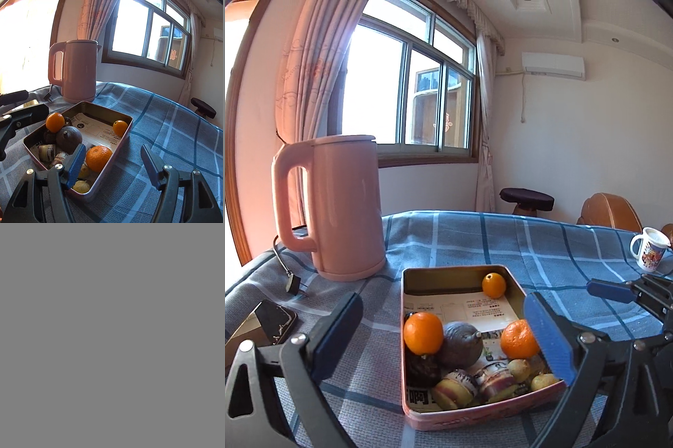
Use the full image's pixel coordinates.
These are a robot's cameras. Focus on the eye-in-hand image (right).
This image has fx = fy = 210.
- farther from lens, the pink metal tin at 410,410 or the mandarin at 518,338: mandarin
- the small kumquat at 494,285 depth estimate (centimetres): 28.7
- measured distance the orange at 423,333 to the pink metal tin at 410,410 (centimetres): 6.9
